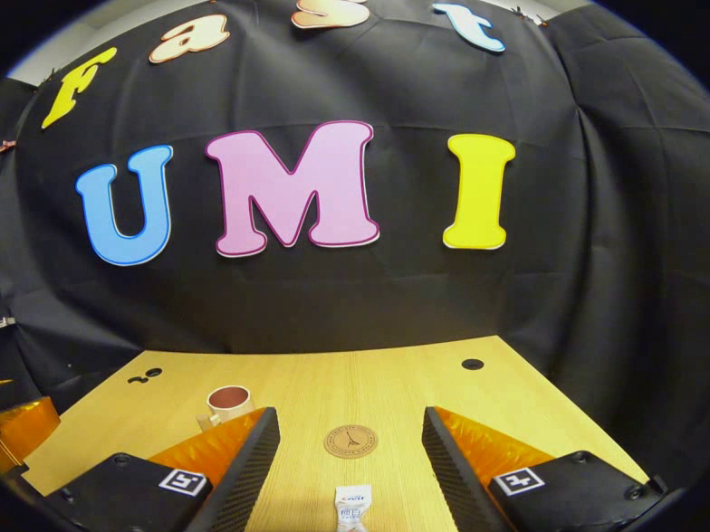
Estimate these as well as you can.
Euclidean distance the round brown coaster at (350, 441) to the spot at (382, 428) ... 2.5 in
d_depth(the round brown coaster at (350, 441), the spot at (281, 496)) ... 5.2 in
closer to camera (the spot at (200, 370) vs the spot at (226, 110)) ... the spot at (226, 110)
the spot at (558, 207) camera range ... 24.8 in
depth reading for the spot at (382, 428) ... 17.1 in
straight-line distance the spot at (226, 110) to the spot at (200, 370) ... 28.5 in
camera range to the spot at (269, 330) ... 27.5 in
